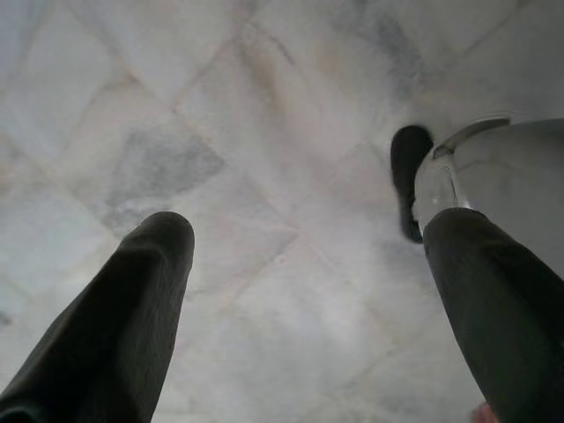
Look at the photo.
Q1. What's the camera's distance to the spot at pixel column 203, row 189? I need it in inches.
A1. roughly 24.1 in

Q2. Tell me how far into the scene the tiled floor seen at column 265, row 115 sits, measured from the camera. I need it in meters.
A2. roughly 0.579 m

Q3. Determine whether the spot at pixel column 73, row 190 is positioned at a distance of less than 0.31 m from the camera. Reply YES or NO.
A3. NO

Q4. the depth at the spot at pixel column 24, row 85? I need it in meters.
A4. roughly 0.611 m

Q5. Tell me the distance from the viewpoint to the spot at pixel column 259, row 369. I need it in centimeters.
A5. roughly 65.7 cm

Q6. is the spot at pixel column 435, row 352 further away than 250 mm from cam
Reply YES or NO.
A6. YES

